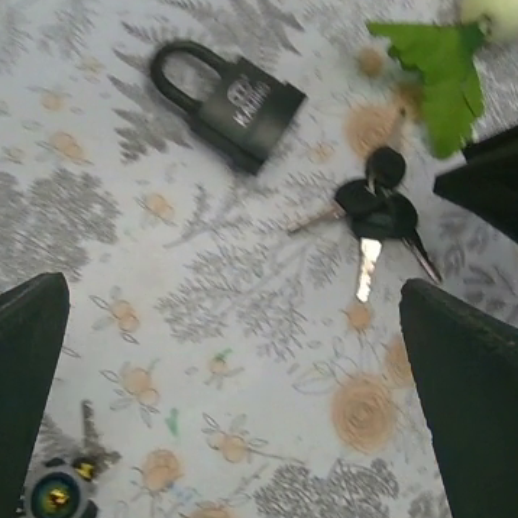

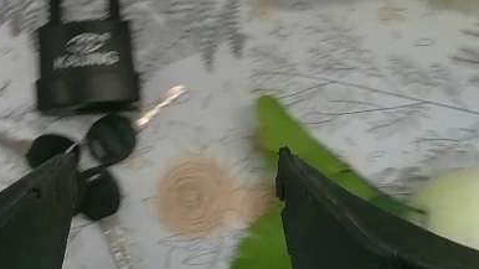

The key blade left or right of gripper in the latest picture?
left
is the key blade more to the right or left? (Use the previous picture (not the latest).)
right
